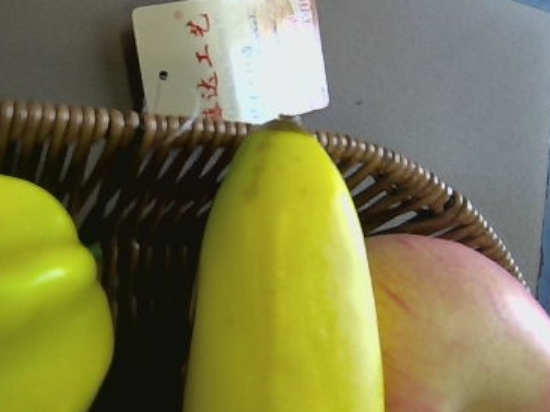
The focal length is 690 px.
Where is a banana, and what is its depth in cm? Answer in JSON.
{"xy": [283, 378], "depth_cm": 12.1}
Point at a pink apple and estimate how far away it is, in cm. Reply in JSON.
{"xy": [477, 369], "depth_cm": 16.0}
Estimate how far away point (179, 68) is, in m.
0.210
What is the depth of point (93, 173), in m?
0.177
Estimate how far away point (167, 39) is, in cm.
20.9
